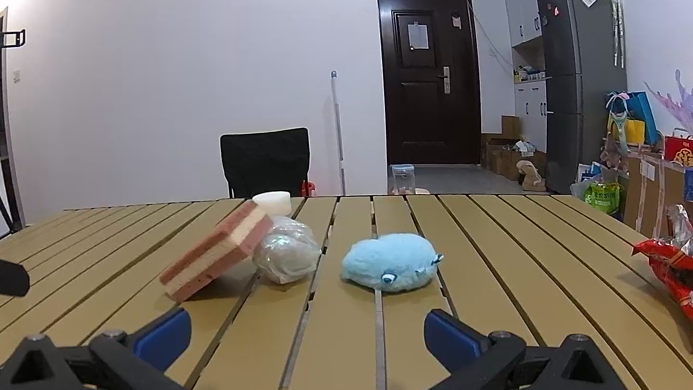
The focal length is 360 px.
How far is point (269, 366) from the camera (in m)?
0.22
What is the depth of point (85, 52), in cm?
184.8
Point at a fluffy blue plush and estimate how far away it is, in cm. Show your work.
Location: (392, 263)
Edge pixels: (342, 262), (438, 262)
Size in the image = 438 - 342 = 96 px
Actual size ~ 8.7 cm
Depth = focal length * actual size / size in the image = 360 * 8.7 / 96 = 32.6 cm
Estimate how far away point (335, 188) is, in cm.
187.7
